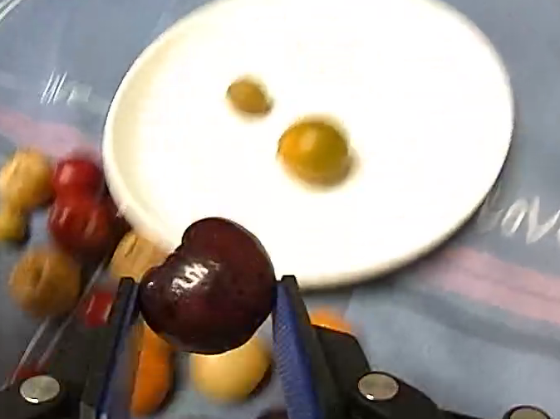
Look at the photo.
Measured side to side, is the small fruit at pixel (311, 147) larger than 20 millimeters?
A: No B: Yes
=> B
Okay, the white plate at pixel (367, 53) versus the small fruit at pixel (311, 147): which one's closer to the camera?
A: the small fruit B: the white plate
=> A
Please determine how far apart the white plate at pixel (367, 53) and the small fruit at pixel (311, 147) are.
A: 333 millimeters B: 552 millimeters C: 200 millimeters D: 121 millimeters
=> D
